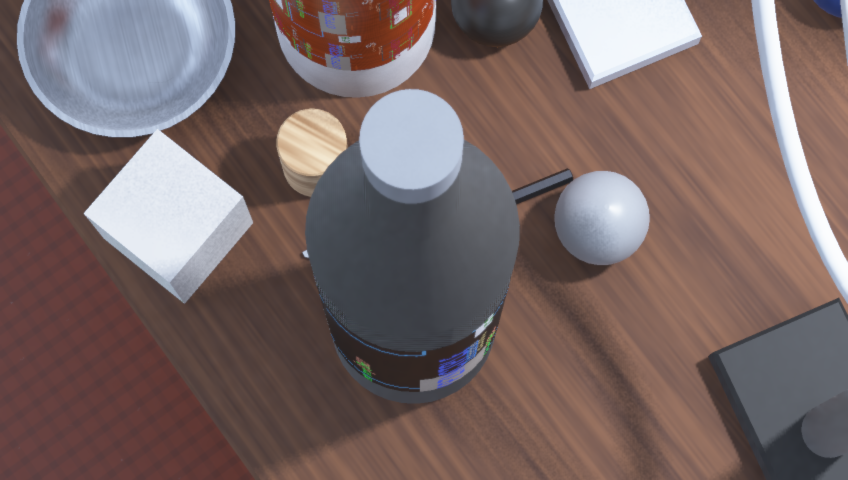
Question: Compared to the bottle at column 412, row 250, how much farther from the lens is the cylinder at column 309, row 147? Round it. Don't use digits.
Answer: eight inches

Question: Which one is farther, camera-wise: the block at column 170, row 216 or pixel column 502, row 239?
Answer: the block at column 170, row 216

Question: Could you tell me how far apart the bowl at column 124, row 60 and the bottle at column 412, row 250 really are? Round it. Don't use digits.
Answer: twelve inches

